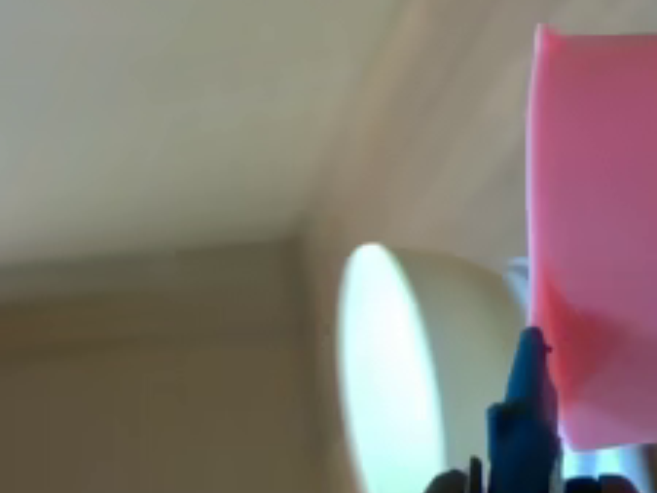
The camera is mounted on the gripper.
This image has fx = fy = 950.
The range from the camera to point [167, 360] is 123.9 cm.
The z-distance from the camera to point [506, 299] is 47.1 cm.
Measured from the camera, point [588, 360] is 13.1 cm away.
